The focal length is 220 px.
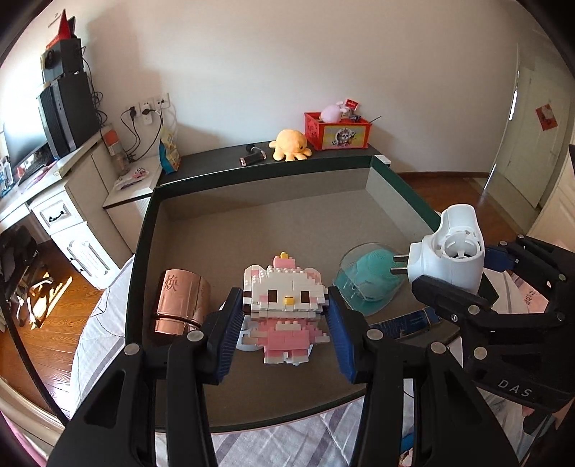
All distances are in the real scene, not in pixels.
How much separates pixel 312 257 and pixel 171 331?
14.6cm

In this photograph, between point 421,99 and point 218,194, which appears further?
point 421,99

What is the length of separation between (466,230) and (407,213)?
0.119 m

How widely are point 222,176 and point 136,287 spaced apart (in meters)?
0.149

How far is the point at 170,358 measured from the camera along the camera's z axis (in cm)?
6.0

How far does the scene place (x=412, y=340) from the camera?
149 mm

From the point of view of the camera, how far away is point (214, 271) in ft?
0.673

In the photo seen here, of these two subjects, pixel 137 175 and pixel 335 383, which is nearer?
pixel 335 383

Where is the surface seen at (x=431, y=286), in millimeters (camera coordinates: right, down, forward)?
(86, 29, 104)

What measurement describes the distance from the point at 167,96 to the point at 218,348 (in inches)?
48.55

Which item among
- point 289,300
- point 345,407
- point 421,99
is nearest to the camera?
point 289,300

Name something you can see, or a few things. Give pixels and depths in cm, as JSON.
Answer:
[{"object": "copper-coloured canister", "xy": [182, 302], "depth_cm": 13.9}, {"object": "open box", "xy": [403, 187], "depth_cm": 22.4}]

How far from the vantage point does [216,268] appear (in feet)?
0.680

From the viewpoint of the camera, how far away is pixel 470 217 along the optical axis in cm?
10.7

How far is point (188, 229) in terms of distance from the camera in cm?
24.3

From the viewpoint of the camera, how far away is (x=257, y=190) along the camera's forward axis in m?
0.257

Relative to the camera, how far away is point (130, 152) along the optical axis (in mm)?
963

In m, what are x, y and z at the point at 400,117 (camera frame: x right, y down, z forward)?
(0.848, -0.852, 1.251)
